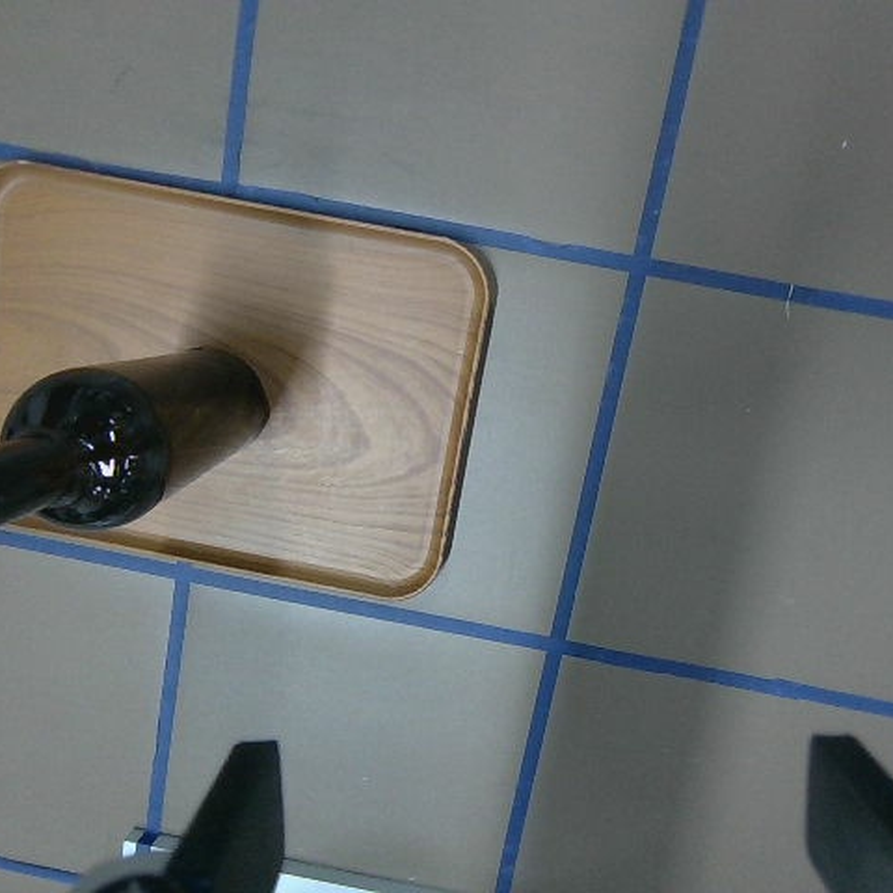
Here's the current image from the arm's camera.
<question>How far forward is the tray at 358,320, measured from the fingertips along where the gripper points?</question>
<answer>0.360 m</answer>
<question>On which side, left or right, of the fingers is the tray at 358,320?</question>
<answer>left</answer>
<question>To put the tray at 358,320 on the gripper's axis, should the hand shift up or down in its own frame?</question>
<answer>up</answer>
